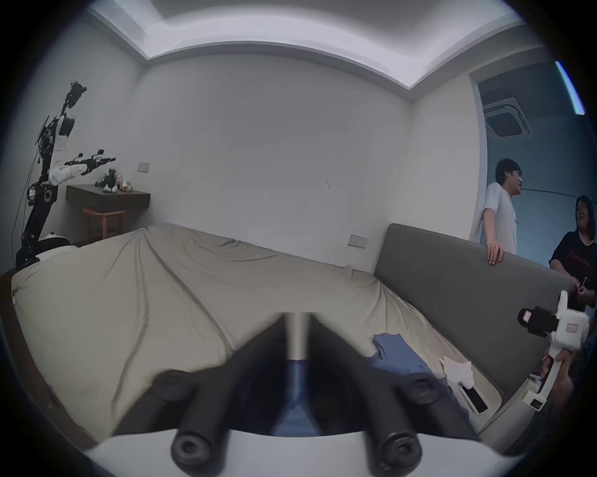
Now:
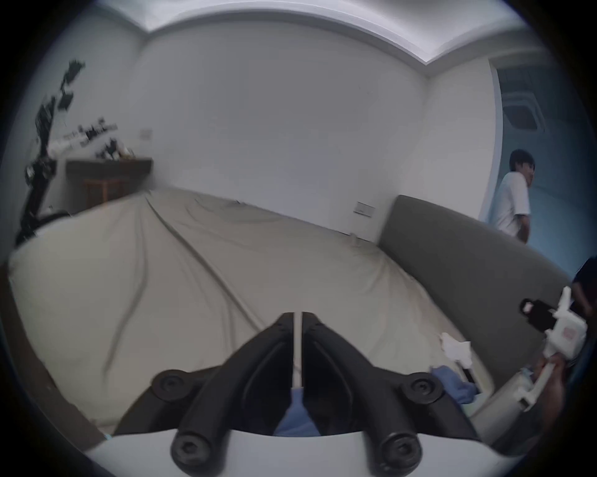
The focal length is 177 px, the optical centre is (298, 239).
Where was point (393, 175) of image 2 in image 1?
[384, 204]
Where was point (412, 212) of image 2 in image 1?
[405, 239]
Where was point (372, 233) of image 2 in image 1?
[367, 264]
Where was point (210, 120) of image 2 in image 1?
[205, 158]
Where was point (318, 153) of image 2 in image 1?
[309, 189]
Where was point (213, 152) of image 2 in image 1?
[209, 191]
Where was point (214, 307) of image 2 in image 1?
[211, 347]
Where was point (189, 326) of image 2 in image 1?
[188, 365]
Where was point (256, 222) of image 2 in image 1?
[252, 261]
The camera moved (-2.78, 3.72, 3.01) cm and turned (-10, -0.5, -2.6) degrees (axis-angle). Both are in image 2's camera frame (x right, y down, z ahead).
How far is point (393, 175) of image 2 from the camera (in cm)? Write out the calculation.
Same point in image 1: (384, 204)
Lens distortion: too large to triangulate
Estimated depth ~ 136.4 cm
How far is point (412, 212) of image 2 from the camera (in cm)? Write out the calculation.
Same point in image 1: (405, 239)
Lens distortion: too large to triangulate
Estimated depth ~ 114.7 cm
